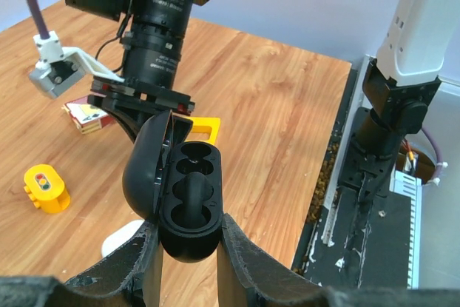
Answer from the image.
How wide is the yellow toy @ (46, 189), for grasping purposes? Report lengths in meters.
Best guess: 0.044m.
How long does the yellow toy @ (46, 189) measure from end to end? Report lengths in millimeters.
It's about 68mm long.
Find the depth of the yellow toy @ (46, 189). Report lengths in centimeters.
Estimated at 39.7cm.
